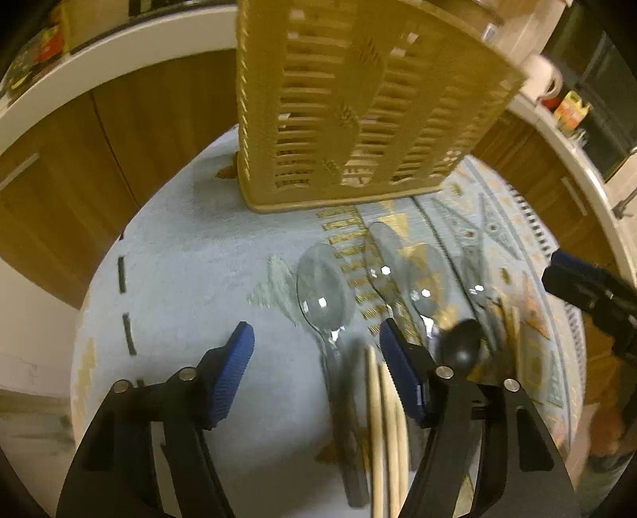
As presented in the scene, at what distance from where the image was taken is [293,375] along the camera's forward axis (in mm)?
119

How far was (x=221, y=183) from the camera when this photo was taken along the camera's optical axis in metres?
0.160

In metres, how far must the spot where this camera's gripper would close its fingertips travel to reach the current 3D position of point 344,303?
0.023

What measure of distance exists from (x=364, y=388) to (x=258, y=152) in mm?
138

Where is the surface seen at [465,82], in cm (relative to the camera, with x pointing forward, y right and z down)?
(8.5, 7.8, -9.6)

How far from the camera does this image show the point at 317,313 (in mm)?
136

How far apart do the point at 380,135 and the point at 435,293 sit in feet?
0.358

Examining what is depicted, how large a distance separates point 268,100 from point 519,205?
325 mm

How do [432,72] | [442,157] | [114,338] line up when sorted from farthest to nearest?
[442,157] > [114,338] > [432,72]

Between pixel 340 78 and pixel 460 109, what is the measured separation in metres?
0.080

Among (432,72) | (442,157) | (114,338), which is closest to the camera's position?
(432,72)

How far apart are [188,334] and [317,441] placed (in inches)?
3.57

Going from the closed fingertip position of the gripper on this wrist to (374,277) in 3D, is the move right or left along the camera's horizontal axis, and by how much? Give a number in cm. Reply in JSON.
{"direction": "right", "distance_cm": 3.6}

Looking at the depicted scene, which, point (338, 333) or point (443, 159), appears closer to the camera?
point (338, 333)

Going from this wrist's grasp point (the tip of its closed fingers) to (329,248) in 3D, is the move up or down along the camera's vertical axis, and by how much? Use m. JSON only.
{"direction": "up", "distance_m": 0.045}

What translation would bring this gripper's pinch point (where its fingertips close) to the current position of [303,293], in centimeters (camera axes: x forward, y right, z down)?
(0.9, -0.8, -1.8)

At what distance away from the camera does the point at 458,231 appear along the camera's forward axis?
185mm

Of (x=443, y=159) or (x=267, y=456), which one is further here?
(x=443, y=159)

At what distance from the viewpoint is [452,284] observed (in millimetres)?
162

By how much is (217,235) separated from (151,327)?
7.0 centimetres

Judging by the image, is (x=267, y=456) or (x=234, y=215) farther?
(x=234, y=215)

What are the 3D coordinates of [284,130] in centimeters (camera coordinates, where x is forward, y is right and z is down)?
(10.4, -1.6, -6.4)

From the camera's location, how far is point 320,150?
121mm

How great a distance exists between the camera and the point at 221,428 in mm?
99

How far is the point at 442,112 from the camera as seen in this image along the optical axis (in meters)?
0.108

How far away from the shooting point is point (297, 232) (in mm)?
154

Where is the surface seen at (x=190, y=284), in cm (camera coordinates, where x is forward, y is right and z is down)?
(12.8, -7.4, 1.2)
